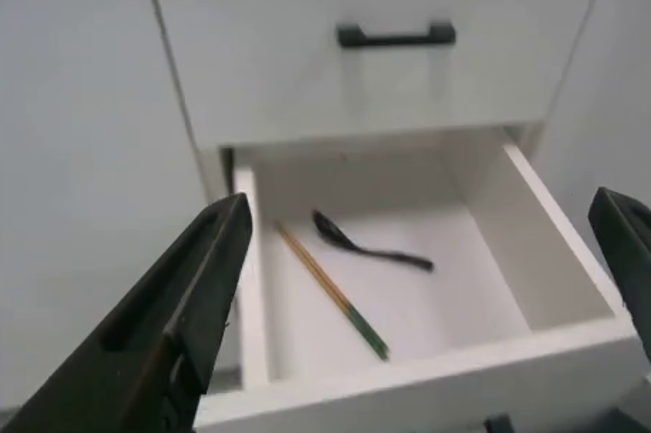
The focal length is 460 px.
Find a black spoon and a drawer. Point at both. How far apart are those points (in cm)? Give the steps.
Black spoon: at (331, 234), depth ≈ 54.9 cm
Drawer: at (278, 87), depth ≈ 42.6 cm
Difference in the image plane ≈ 14.1 cm
Depth difference = 54.9 − 42.6 = 12.3 cm
Straight-line distance = √(difference in the image plane² + depth difference²) = √(14.1² + 12.3²) = 18.7 cm
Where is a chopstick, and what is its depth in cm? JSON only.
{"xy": [306, 258], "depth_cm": 52.3}
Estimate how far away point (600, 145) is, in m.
0.619
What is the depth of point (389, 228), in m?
0.574
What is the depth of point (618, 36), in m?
0.492
